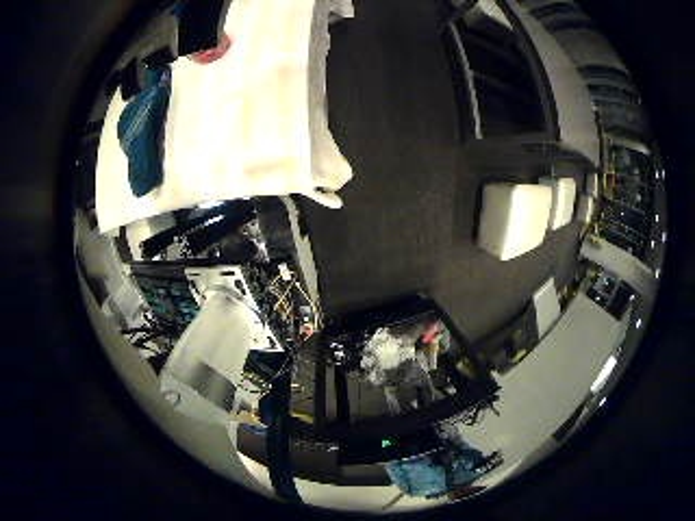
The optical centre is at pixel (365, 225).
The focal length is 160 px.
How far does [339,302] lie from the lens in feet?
3.32

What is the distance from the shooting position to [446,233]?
1.06 metres

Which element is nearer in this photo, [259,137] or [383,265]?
[259,137]

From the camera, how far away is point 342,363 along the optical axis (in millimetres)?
788

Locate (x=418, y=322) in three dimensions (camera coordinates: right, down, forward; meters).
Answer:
(0.278, 0.650, 0.866)

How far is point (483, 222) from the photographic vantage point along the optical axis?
1.02 m

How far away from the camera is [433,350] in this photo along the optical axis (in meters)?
0.79

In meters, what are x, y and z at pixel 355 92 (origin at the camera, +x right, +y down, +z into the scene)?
(-0.097, -0.685, 0.766)

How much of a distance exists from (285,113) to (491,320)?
267.8cm

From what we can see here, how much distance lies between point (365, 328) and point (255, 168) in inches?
38.34

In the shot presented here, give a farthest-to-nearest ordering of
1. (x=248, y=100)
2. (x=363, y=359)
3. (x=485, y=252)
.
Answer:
(x=485, y=252) > (x=363, y=359) > (x=248, y=100)

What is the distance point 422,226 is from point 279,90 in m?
0.98

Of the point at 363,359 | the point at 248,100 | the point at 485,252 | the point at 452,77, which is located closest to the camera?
the point at 248,100

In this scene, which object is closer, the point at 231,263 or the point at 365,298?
the point at 231,263

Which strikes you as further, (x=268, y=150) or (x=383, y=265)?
(x=383, y=265)

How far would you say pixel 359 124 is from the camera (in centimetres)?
81.1

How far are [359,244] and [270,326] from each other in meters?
0.74

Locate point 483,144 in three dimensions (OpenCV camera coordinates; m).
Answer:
(0.808, -0.523, 0.987)

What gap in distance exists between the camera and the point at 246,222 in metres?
0.46

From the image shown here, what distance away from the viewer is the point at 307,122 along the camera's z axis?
214mm

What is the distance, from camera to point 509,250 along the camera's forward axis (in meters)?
0.89

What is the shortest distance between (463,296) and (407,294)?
2.055ft

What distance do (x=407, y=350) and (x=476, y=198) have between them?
3.628ft
